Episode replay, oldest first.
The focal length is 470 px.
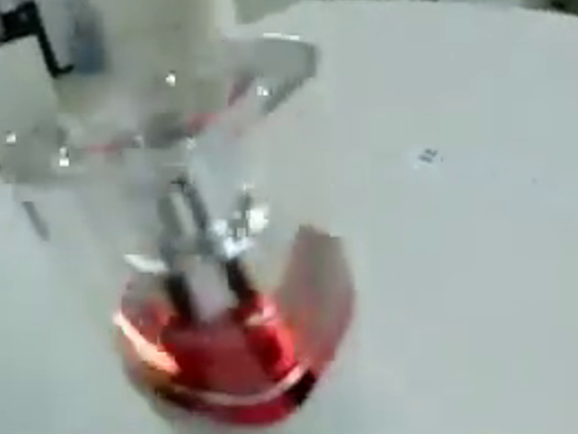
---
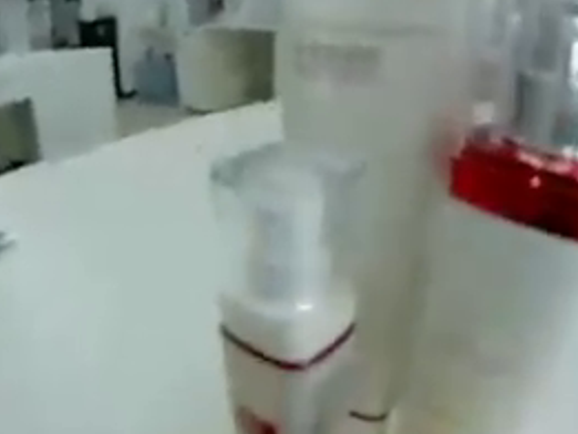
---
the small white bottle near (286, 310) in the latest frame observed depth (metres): 0.10
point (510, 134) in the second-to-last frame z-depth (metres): 0.35
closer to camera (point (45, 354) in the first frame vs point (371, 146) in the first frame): point (45, 354) in the first frame
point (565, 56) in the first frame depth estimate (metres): 0.48
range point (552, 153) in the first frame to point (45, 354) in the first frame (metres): 0.38
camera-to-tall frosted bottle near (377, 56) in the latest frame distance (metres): 0.10
